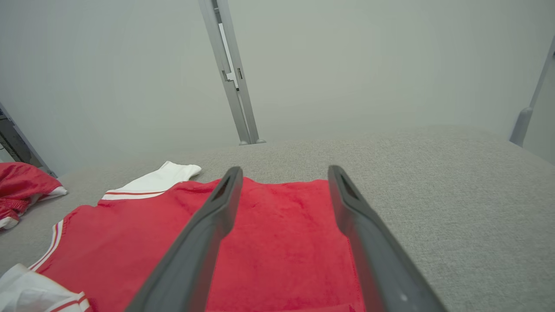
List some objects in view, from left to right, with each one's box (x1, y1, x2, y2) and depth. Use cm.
1. metal post: [199, 0, 253, 145]; 66.2 cm
2. metal post: [217, 0, 266, 143]; 63.1 cm

